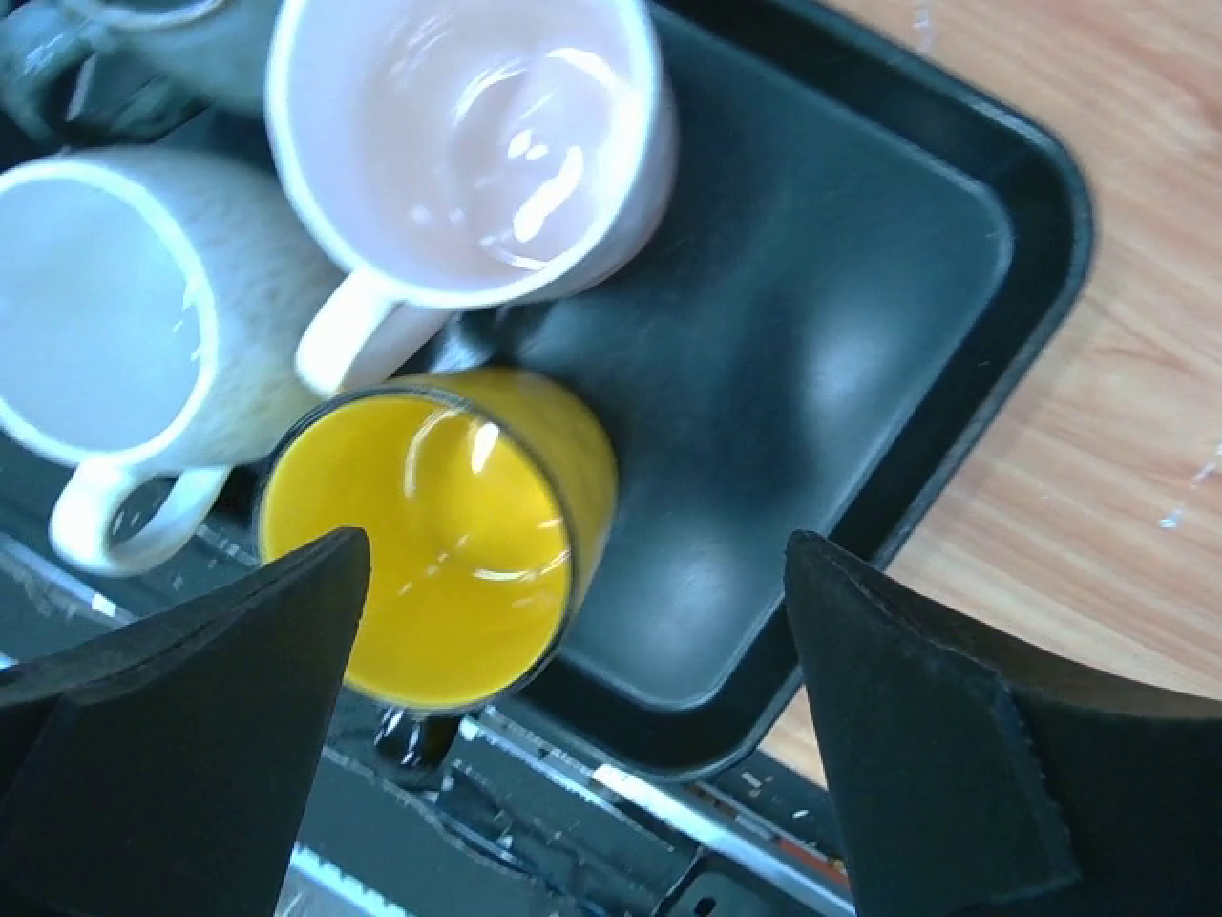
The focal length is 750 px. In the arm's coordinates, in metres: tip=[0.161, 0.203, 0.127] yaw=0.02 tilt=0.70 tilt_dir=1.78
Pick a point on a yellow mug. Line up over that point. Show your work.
Yellow mug: pixel (472, 476)
Going straight down, the gripper lands at: (638, 449)
Offset right in the picture ≈ -0.057 m
Offset up in the picture ≈ -0.009 m
Picture right, in the arm's axes = (cos(yaw), sin(yaw)) = (cos(0.02), sin(0.02)) = (1.000, 0.020)
Picture up, in the arm's axes = (-sin(yaw), cos(yaw)) = (-0.020, 1.000)
Move = offset right × picture right + offset up × picture up = -0.057 × (1.000, 0.020) + (-0.009) × (-0.020, 1.000) = (-0.057, -0.010) m
Goal = tip + move = (0.161, 0.203) + (-0.057, -0.010) = (0.104, 0.193) m
Distance to move = √((-0.057)² + (-0.010)²) = 0.058 m
Lined up to begin with (within 0.02 m)? 0.058 ≥ 0.02, so no
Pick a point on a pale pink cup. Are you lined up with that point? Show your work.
Pale pink cup: pixel (409, 277)
Going straight down, the gripper lands at: (638, 449)
Offset right in the picture ≈ -0.044 m
Offset up in the picture ≈ 0.056 m
Picture right, in the arm's axes = (cos(yaw), sin(yaw)) = (cos(0.02), sin(0.02)) = (1.000, 0.020)
Picture up, in the arm's axes = (-sin(yaw), cos(yaw)) = (-0.020, 1.000)
Move = offset right × picture right + offset up × picture up = -0.044 × (1.000, 0.020) + 0.056 × (-0.020, 1.000) = (-0.045, 0.055) m
Goal = tip + move = (0.161, 0.203) + (-0.045, 0.055) = (0.116, 0.258) m
Distance to move = √((-0.045)² + 0.055²) = 0.071 m
Lined up (within 0.02 m)? 0.071 ≥ 0.02, so no
